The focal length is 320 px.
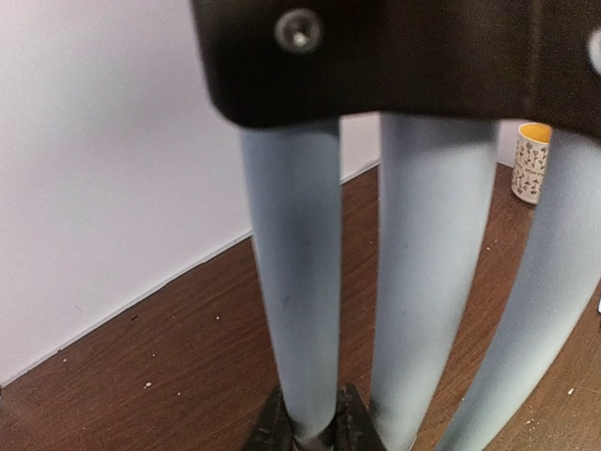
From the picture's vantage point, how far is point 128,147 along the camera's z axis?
42.2 centimetres

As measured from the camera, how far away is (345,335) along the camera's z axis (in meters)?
0.359

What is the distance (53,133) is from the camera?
0.350 meters

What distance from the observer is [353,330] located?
0.360m

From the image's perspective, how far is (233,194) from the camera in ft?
1.785

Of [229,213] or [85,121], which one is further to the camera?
[229,213]

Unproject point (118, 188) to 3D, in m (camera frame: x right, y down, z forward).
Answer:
(-0.283, -0.058, 0.437)

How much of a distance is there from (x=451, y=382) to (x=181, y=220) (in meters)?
0.462

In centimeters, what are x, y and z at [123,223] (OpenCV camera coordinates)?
(-28.7, -0.5, 46.0)

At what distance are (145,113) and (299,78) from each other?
0.470m

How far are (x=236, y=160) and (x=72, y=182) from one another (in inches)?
10.75

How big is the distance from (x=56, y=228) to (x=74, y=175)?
9.1 centimetres

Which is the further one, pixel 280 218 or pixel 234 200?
pixel 234 200

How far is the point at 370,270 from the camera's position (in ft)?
1.413

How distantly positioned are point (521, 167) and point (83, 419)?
2.554 ft

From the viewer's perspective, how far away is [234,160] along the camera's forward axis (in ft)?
1.712

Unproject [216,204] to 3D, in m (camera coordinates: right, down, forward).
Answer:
(-0.145, -0.036, 0.535)

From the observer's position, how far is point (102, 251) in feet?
1.496

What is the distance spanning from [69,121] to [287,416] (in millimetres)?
482

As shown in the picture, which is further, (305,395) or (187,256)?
(187,256)

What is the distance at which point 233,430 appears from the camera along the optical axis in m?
0.289

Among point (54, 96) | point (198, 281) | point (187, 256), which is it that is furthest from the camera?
point (187, 256)

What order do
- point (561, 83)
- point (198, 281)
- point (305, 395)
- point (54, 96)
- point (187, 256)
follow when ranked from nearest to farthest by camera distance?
point (561, 83) → point (305, 395) → point (54, 96) → point (198, 281) → point (187, 256)
